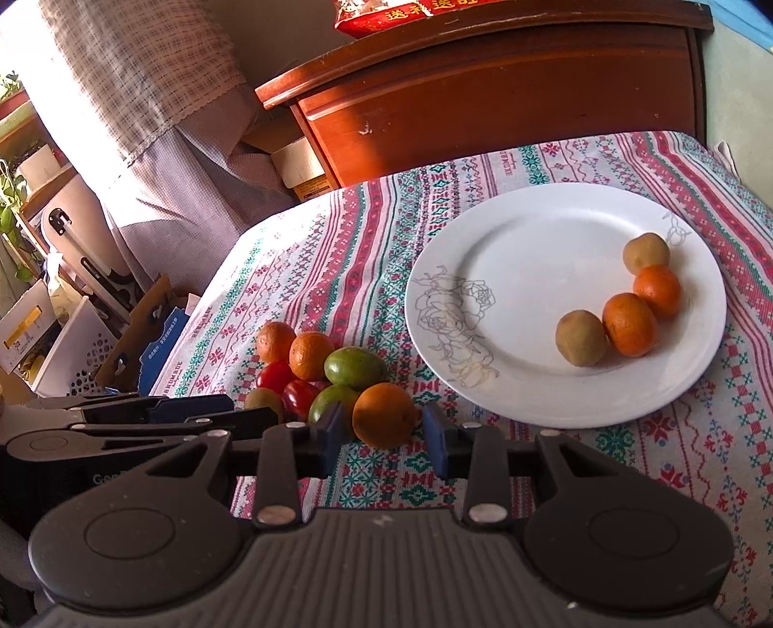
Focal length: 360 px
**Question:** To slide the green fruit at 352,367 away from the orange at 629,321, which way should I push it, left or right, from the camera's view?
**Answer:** Left

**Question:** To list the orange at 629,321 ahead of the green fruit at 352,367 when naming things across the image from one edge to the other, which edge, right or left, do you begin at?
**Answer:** Right

